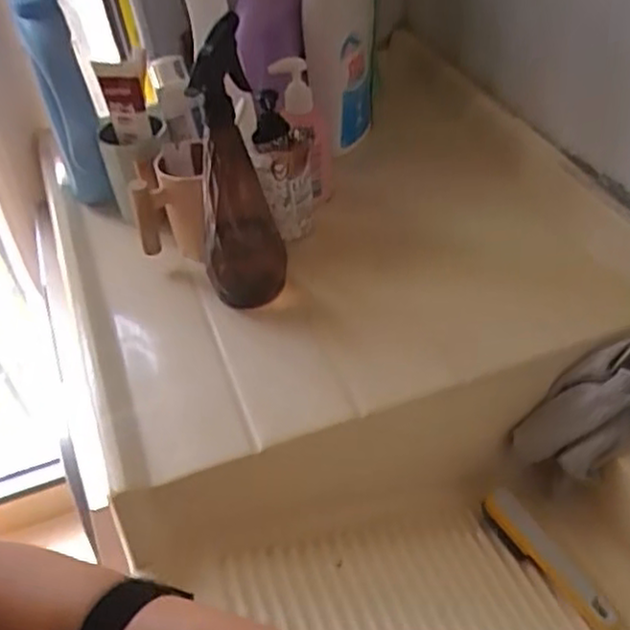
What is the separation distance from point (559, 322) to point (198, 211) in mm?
398

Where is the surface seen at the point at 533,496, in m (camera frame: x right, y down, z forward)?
(0.217, 0.181, 0.663)

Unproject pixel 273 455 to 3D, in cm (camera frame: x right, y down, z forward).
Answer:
(-3.5, 12.5, 59.5)

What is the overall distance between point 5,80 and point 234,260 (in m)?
0.457

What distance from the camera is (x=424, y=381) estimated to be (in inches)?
25.00

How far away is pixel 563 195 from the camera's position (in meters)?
0.774

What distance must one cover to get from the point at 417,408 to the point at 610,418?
0.180 m

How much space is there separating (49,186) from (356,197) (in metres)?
0.431

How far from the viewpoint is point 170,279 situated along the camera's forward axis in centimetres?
80.3

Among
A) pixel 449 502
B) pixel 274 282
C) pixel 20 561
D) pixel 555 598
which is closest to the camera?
pixel 20 561

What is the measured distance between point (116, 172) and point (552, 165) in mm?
505

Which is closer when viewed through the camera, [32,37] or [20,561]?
[20,561]

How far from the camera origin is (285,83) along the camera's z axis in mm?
823

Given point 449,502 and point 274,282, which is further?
point 274,282

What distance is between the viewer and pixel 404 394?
25.05 inches

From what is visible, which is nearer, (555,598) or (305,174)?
(555,598)

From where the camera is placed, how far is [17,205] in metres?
1.066

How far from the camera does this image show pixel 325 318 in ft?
2.349

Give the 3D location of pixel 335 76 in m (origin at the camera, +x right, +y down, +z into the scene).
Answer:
(0.027, -0.284, 0.901)

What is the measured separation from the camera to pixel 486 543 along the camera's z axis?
2.111 feet

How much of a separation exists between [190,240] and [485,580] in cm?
48.3

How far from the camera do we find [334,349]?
70.0 centimetres

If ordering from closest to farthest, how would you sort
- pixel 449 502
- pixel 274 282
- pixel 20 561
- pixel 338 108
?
pixel 20 561 < pixel 449 502 < pixel 274 282 < pixel 338 108
